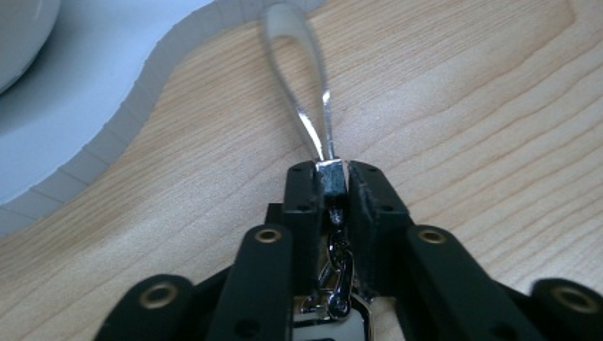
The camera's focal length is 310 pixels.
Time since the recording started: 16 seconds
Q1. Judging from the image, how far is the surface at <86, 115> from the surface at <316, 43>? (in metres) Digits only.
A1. 0.098

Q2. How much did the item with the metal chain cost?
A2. I can't tell its price from the photo.

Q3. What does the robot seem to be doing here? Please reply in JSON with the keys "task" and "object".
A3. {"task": "gripping or picking up an object from a wooden surface", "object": "keychain-like item with a metal chain and a loop"}

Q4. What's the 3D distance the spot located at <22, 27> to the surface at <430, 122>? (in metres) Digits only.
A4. 0.143

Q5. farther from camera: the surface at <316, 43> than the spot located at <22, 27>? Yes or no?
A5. yes

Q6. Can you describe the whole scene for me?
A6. A black two-fingered gripper is closed around a shiny metal piece that joins a silvery loop to a short chain. Beneath it is a light wood-grain surface. In the upper left there is a pale object with a wavy, ridged edge, and part of a rounded white object beside it.

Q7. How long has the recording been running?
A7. The recording has been running for 16 seconds.

